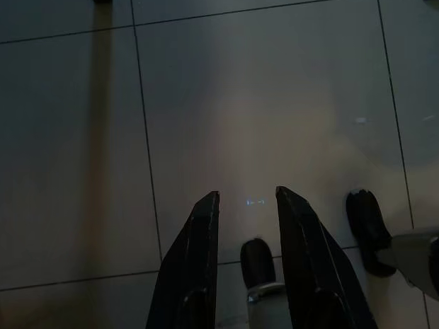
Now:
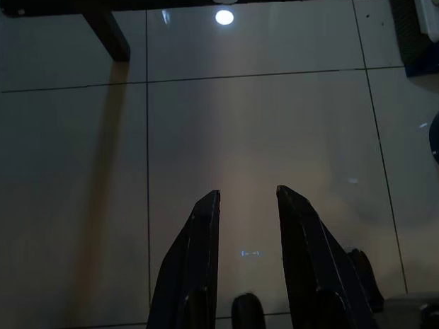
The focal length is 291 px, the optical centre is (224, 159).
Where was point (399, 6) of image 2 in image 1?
out of view
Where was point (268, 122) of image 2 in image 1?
[269, 62]
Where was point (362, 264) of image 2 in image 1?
[369, 204]
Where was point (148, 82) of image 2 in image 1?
[135, 25]
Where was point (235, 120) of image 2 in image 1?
[233, 62]
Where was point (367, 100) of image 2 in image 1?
[377, 30]
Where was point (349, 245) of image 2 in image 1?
[355, 187]
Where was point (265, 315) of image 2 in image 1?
[274, 257]
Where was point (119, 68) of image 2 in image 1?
[101, 12]
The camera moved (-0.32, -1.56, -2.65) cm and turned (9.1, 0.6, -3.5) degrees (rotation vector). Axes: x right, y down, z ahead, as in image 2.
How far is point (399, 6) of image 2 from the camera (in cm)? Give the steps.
Same point in image 1: out of view, so can't triangulate
Depth ≈ 72.1 cm
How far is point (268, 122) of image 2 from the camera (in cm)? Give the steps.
Same point in image 1: (269, 62)
Lens distortion: small
Without the rotation = (269, 62) rotated by (-9.1, -0.6, 3.5) degrees = (268, 114)
Disparity in y = 114 − 122 = -8 px, too small to triangulate
Depth ≈ 67.8 cm
